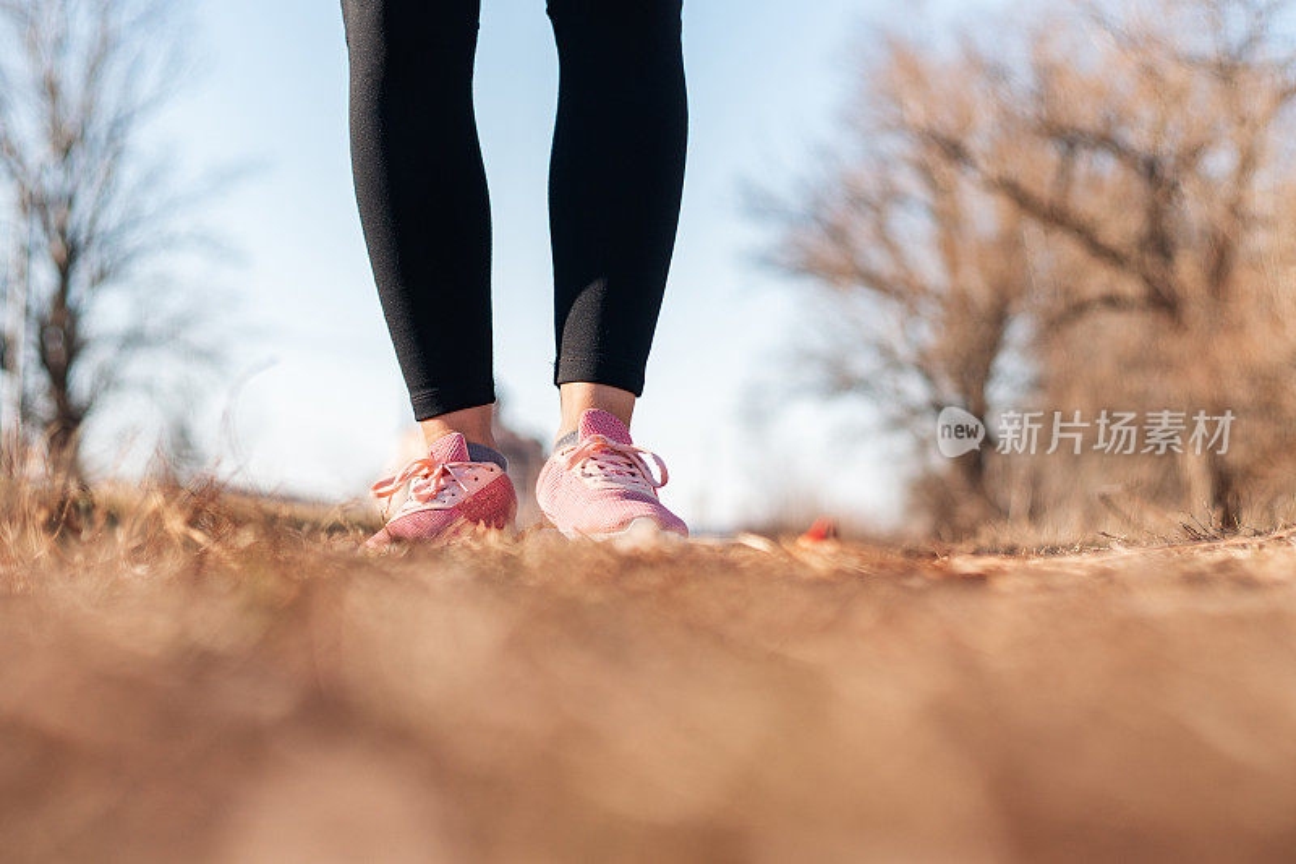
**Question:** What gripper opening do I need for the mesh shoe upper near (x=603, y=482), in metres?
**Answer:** 0.090

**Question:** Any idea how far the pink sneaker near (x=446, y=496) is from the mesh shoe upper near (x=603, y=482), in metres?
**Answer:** 0.127

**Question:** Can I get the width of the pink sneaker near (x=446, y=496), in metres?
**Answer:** 0.103

